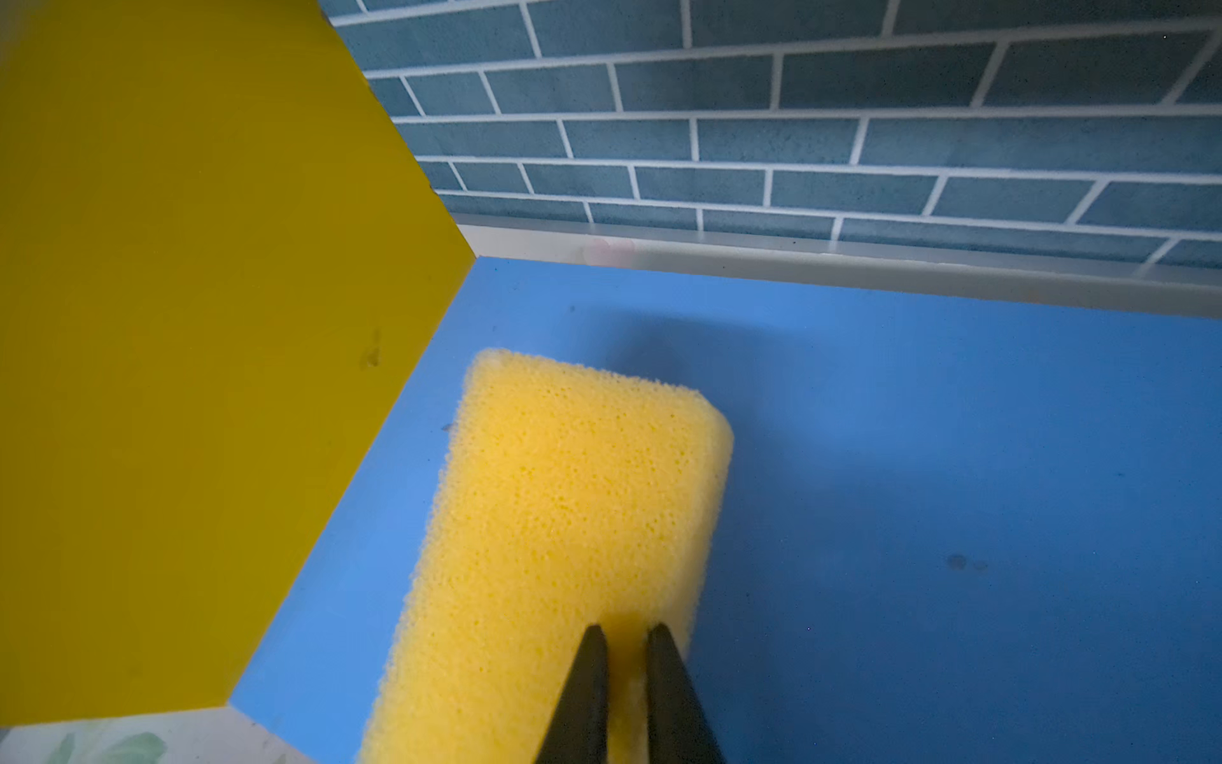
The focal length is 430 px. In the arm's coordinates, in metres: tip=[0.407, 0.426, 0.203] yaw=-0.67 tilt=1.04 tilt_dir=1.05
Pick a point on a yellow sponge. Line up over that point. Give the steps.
Yellow sponge: at (562, 516)
Where the gripper would land: (616, 646)
Gap right in the image ≈ -0.011 m
Gap up in the image ≈ 0.026 m
Image right, in the arm's axes = (cos(yaw), sin(yaw)) = (cos(-0.67), sin(-0.67)) = (0.784, -0.621)
Image up, in the arm's axes = (-sin(yaw), cos(yaw)) = (0.621, 0.784)
Move = gap right × image right + gap up × image up = -0.011 × (0.784, -0.621) + 0.026 × (0.621, 0.784) = (0.008, 0.027) m
New position = tip + move = (0.407, 0.426) + (0.008, 0.027) = (0.415, 0.453) m
Distance to move = √(0.008² + 0.027²) = 0.028 m
Already lined up (within 0.02 m)? 0.028 ≥ 0.02, so no
